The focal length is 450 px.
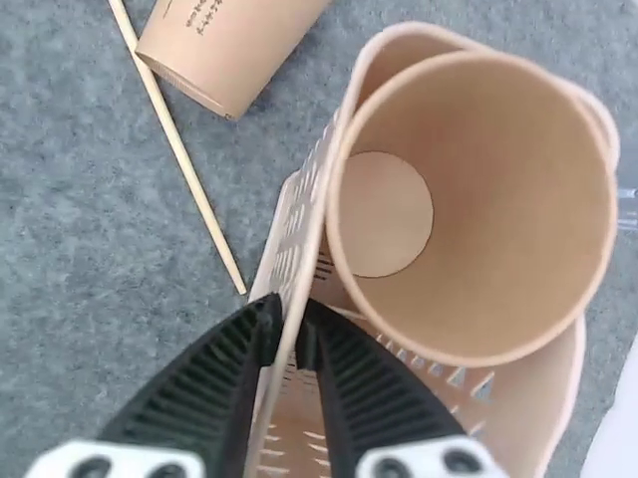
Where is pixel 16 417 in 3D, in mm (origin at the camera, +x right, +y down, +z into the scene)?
(-150, 86, 215)

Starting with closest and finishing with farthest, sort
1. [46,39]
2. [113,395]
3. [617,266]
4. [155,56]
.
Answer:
[155,56]
[46,39]
[113,395]
[617,266]

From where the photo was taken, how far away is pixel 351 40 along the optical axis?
26.6 centimetres

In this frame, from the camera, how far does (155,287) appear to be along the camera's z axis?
0.235m

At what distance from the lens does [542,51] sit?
333 mm

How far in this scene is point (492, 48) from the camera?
31.2 cm

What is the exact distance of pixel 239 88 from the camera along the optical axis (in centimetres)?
20.4

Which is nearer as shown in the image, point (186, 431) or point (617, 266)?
point (186, 431)

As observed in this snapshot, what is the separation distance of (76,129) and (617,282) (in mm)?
430

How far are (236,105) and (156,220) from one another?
7.4 centimetres

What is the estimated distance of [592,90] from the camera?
0.361 metres

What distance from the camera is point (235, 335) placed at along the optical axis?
11.1 centimetres

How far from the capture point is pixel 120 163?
0.728ft

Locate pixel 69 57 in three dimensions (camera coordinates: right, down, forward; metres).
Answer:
(-0.120, -0.084, 0.208)

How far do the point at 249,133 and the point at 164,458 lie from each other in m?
0.199

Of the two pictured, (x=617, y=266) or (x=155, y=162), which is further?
(x=617, y=266)

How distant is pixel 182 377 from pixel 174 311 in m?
0.157
